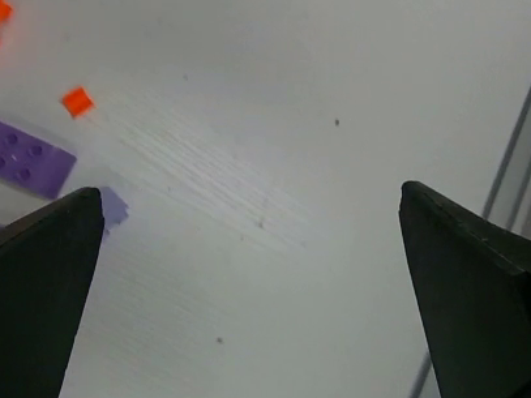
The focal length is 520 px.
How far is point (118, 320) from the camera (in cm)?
34.5
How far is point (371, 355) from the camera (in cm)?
40.5
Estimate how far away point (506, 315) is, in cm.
8.1
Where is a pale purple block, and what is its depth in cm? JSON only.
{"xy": [15, 157], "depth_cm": 31.9}
